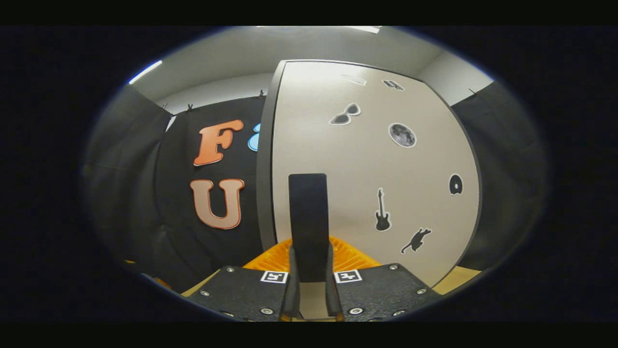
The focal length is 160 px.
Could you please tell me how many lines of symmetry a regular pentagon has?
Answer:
A regular pentagon has five lines of symmetry.
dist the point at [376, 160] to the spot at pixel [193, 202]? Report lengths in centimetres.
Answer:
approximately 53.9 centimetres
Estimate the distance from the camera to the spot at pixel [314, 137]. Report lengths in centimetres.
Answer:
approximately 17.2 centimetres
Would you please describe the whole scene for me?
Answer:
A gripper reaches in from the bottom of a round fisheye view, with a dark upright rectangular object between its fingers. Behind it stands a large pale panel decorated with various stickers, and to the left large colourful letters hang on a black curtain. Something orange lies behind the gripper's base.
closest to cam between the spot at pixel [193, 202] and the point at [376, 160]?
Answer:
the point at [376, 160]
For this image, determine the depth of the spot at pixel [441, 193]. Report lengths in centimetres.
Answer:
approximately 16.4 centimetres
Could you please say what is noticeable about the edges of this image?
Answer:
Black surround and strong fisheye distortion.
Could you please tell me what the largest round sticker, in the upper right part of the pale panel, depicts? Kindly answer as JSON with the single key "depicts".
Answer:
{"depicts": "moon"}
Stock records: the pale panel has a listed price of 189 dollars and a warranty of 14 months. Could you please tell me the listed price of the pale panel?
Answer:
189 dollars
